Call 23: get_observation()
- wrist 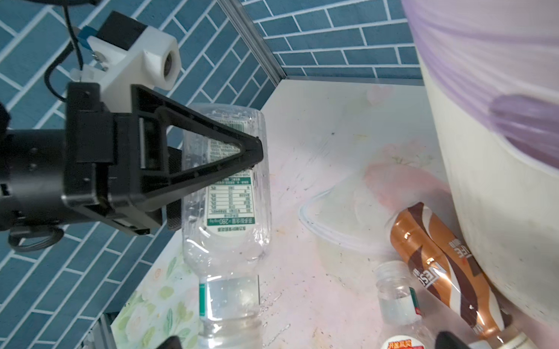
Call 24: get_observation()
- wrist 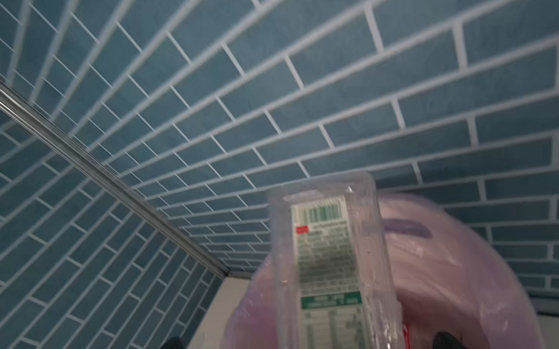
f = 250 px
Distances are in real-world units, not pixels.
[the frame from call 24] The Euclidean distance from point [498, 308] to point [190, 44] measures 38.3 cm.
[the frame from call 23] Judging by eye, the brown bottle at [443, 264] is 23.4 cm from the camera.
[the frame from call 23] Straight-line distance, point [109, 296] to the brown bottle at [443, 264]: 72.8 cm.
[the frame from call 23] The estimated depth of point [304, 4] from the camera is 52.8 cm.
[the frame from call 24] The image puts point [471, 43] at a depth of 20.7 cm.
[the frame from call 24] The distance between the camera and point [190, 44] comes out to 33.0 cm.
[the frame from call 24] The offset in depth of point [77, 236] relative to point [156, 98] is 22.4 cm.
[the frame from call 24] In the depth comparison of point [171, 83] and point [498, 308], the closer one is point [498, 308].
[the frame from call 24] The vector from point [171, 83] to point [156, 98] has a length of 5.4 cm.
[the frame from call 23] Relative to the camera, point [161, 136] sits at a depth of 14.6 cm.
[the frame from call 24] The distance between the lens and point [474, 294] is 17.0 cm.
